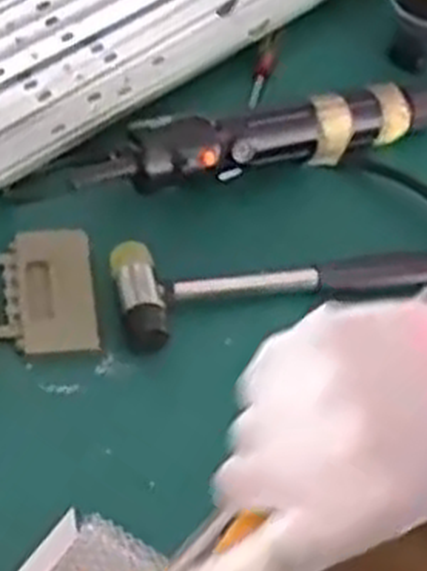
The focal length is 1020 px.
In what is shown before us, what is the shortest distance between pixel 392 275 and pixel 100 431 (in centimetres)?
19.6

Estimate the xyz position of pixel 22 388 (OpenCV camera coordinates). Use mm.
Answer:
(-102, 55, 539)

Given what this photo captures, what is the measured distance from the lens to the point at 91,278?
583mm

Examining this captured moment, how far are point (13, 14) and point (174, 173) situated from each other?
0.151 m

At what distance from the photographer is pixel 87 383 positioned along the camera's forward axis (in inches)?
21.49

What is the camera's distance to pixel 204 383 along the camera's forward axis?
56.3 centimetres

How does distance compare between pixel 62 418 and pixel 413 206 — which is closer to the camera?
pixel 62 418

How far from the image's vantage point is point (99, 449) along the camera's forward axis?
520 mm

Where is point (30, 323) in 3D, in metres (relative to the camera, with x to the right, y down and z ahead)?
(-0.102, 0.021, 0.562)

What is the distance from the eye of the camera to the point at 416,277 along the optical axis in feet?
1.975

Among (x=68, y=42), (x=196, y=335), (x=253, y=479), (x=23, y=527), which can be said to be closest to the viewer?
(x=253, y=479)

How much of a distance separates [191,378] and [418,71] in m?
0.295

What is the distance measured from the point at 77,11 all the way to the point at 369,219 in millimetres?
225

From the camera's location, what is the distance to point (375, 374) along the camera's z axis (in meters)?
0.364

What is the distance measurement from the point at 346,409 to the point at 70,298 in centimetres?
25.2

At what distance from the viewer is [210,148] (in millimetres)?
600

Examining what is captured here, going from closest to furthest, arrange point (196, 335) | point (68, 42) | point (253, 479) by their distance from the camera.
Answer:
point (253, 479)
point (196, 335)
point (68, 42)

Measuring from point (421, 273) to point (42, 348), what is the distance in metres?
0.222

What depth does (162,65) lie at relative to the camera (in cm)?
66.7

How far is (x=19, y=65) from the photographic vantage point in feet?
2.046

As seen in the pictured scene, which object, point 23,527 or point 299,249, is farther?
point 299,249

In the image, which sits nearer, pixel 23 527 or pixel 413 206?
pixel 23 527

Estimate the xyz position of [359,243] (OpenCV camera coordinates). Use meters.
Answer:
(0.094, -0.026, 0.676)
